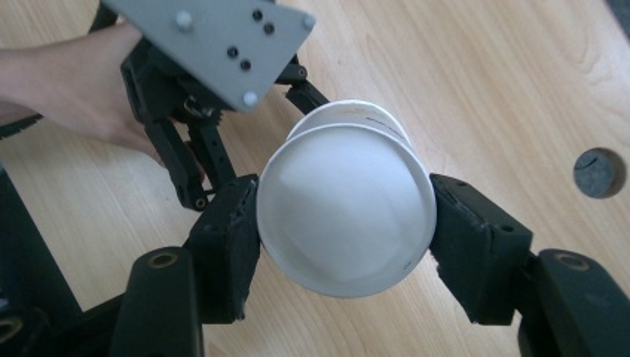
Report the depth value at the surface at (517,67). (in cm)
~30.8 cm
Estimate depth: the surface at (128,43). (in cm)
~19.2 cm
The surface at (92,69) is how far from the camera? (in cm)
~19.4 cm
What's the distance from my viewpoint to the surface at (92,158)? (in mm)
~328 mm
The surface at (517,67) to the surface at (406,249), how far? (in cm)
~30.3 cm
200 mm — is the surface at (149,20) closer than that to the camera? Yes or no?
yes
